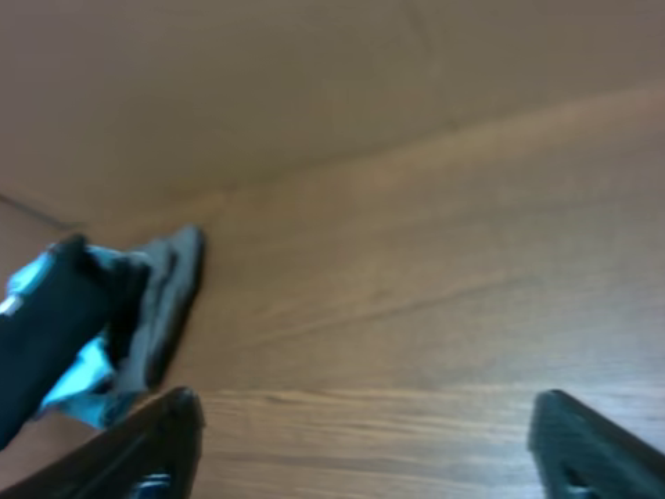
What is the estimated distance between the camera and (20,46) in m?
0.63

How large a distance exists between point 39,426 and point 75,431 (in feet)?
0.31

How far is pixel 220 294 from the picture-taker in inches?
27.81

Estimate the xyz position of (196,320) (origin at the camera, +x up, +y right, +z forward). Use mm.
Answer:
(-109, -207, 703)

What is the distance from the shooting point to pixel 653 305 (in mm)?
401

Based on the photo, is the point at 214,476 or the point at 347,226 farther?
the point at 347,226

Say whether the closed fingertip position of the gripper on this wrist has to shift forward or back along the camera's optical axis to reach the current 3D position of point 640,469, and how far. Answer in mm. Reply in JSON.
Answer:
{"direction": "back", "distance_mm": 37}

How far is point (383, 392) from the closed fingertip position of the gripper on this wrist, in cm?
42.0

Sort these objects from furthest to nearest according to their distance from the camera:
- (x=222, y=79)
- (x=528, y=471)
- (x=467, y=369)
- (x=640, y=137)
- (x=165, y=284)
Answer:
1. (x=165, y=284)
2. (x=222, y=79)
3. (x=640, y=137)
4. (x=467, y=369)
5. (x=528, y=471)

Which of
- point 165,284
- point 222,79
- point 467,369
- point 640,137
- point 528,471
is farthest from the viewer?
point 165,284

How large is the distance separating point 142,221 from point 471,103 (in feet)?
2.24

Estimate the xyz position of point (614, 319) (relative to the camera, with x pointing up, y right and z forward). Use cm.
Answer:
(-6.8, 27.2, 41.3)

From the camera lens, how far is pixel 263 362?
0.60 meters

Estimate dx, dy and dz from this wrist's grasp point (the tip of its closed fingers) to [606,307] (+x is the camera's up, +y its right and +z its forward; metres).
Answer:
(-0.022, 0.262, 0.327)

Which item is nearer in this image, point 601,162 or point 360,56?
point 601,162

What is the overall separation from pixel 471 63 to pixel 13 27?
1.932 feet

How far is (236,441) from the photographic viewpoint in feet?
1.82

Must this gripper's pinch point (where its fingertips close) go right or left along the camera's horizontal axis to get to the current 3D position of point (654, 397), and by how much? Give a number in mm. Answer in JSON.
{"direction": "right", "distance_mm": 271}

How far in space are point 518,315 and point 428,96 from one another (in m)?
0.32

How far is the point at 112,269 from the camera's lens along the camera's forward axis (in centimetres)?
68.2

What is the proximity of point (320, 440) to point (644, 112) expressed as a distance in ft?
1.77

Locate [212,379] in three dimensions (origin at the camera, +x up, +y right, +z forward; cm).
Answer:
(-17.7, -16.2, 62.6)

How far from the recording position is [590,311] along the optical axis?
16.82 inches

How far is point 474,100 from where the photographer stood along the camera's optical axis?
59.9 cm

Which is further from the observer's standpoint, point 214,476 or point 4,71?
point 4,71

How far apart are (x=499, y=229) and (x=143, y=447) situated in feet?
1.67

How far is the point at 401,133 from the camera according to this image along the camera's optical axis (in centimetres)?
67.0
